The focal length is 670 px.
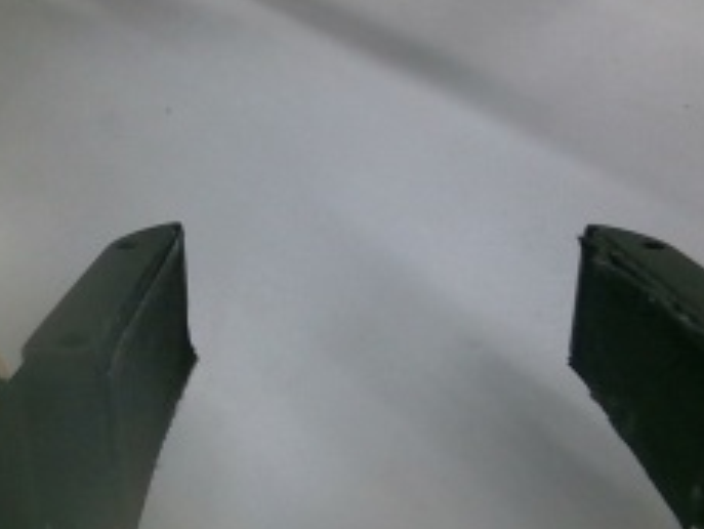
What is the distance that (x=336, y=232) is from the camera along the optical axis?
0.543 ft

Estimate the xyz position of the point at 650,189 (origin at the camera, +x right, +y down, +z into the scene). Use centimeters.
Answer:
(6.7, -1.7, 15.3)

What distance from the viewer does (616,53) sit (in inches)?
6.81

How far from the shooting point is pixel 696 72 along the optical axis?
165 millimetres

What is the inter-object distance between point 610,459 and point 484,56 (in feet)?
0.354

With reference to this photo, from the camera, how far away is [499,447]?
0.440ft

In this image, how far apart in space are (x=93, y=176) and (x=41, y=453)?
0.139 metres

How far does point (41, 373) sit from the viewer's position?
0.067 meters

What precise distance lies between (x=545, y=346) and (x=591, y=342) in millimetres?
48

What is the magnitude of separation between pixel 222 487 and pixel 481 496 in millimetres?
53

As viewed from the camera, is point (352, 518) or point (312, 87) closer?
point (352, 518)

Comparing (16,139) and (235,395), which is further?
(16,139)

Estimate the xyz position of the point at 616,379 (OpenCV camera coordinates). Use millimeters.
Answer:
(34, 15, 89)

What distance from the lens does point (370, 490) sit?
5.33 inches

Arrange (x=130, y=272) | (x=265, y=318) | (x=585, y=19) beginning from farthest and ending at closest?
(x=585, y=19), (x=265, y=318), (x=130, y=272)

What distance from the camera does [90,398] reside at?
67 mm

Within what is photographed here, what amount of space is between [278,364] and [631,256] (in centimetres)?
8.8

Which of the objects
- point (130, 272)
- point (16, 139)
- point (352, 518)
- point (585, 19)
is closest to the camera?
point (130, 272)

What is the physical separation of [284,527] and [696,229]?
107 millimetres

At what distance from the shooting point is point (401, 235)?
0.529ft

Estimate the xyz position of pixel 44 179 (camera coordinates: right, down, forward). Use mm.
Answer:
(-93, -26, 197)

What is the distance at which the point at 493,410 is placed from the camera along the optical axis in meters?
0.138

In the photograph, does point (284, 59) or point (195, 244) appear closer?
point (195, 244)
